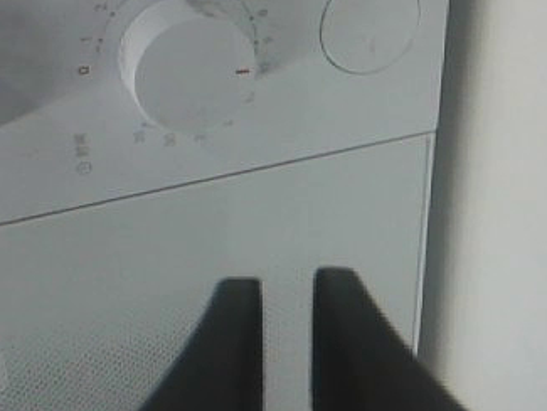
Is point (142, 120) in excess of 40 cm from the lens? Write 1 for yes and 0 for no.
0

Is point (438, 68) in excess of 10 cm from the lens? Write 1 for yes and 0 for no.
1

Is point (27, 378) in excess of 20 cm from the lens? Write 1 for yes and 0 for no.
1

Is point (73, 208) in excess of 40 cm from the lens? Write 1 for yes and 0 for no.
0

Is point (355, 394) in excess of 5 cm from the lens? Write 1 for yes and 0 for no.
1

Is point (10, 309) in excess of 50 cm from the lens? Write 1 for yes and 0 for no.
0

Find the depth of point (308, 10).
25.2 cm

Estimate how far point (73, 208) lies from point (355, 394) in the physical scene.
18.3 cm

